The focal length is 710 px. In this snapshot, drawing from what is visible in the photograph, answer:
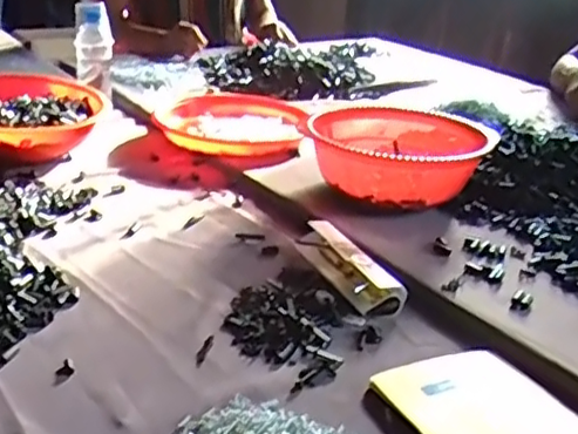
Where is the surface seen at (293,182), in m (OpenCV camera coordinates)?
(0.007, -0.050, 1.038)

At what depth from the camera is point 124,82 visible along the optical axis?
4.783 ft

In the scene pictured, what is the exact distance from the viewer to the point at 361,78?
150.4 centimetres

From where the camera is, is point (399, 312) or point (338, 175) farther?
point (338, 175)

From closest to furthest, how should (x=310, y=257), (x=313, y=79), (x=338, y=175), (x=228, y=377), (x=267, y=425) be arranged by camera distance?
(x=267, y=425) < (x=228, y=377) < (x=310, y=257) < (x=338, y=175) < (x=313, y=79)

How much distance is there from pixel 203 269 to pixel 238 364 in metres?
0.178

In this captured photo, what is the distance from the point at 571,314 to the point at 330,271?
24.3 cm

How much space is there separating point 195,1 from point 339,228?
1.272 m

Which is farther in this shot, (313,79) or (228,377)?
(313,79)

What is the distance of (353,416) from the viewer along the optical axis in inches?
22.51

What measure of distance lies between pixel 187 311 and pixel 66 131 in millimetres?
426

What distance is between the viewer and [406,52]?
185.1 centimetres

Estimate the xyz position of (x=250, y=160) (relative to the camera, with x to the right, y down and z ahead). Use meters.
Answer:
(-0.058, -0.085, 1.064)

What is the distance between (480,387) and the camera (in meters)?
0.601

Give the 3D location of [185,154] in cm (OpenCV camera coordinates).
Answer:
(-15.8, -9.6, 108.6)

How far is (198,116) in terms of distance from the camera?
4.067 feet

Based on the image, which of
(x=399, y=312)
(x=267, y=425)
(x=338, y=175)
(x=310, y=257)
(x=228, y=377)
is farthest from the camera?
(x=338, y=175)

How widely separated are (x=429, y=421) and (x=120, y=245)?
0.418 metres

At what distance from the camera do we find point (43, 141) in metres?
0.974

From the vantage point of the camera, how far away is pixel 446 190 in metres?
0.870

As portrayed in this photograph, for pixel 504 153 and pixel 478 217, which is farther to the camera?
pixel 504 153

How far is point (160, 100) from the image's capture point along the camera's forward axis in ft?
4.406

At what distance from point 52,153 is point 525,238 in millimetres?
640
